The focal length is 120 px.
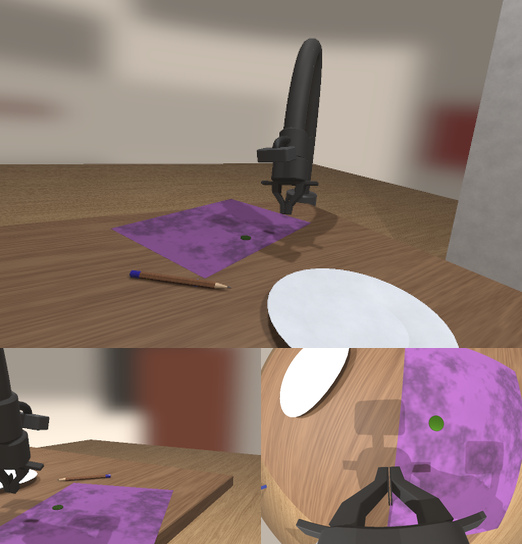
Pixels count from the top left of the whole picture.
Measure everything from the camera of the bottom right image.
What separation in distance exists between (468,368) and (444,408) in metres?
0.090

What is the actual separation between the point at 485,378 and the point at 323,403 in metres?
0.270

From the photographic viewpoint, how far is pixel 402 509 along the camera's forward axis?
0.493 ft

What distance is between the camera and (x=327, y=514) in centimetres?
17.2

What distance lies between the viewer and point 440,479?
14.1 centimetres

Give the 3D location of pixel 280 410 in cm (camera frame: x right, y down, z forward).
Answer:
(-27.0, -8.9, 18.1)

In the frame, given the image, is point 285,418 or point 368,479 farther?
point 285,418

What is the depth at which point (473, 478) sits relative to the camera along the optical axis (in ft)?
0.439

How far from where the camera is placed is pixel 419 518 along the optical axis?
59mm

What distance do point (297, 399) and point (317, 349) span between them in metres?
0.124

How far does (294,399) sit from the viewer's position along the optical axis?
0.162 meters

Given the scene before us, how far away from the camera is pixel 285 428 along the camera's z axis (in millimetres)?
179

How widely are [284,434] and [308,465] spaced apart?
108mm

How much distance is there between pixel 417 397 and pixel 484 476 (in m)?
0.151

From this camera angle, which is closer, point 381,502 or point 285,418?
point 381,502

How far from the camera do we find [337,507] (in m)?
0.167

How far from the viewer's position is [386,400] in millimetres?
146

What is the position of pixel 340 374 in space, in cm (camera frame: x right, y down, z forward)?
(-8.4, -11.9, 15.3)

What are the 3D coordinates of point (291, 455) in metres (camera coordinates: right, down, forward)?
(-0.208, 0.019, 0.178)

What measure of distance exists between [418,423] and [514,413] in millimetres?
189
